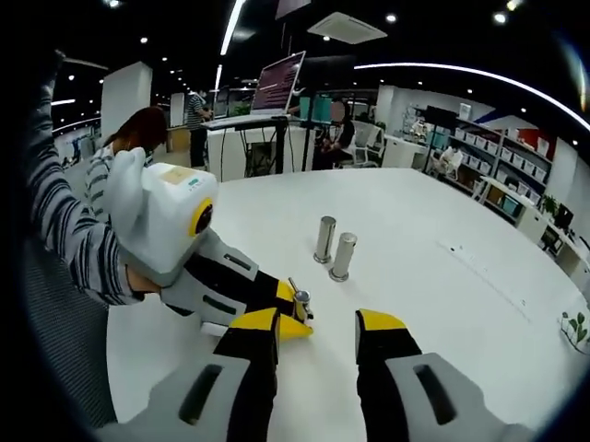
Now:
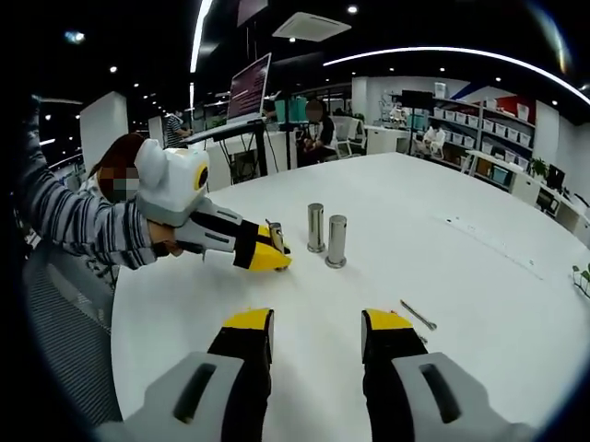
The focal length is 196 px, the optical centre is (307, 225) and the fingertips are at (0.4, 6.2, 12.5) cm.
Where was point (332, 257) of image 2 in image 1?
[336, 271]
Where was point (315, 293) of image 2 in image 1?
[315, 303]
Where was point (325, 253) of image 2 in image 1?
[330, 265]
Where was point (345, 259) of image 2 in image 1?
[347, 274]
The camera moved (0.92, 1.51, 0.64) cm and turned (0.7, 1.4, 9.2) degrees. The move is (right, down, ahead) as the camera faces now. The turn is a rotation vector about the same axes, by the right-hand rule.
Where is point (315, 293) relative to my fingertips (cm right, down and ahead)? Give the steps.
Match in image 1: (315, 303)
Lens distortion: too large to triangulate
Depth ≈ 20.2 cm
Right of the camera ≈ 0.9 cm
Down from the camera ≈ 7.3 cm
Offset = (right, down, depth) − fingertips = (0.9, 7.3, 20.2) − (0.4, 6.2, 12.5) = (0.5, 1.1, 7.7) cm
Between the fingers? no
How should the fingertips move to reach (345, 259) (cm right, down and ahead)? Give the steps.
Match in image 1: (347, 274)
Lens distortion: too large to triangulate
Depth ≈ 24.3 cm
Right of the camera = (x − centre x) × depth ÷ focal length = (345 − 307) × 24.3 ÷ 196 = 4.7 cm
Down from the camera = (y − centre y) × depth ÷ focal length = (259 − 225) × 24.3 ÷ 196 = 4.2 cm
Offset = (right, down, depth) − fingertips = (4.7, 4.2, 24.3) − (0.4, 6.2, 12.5) = (4.3, -2.0, 11.8) cm
Between the fingers? no
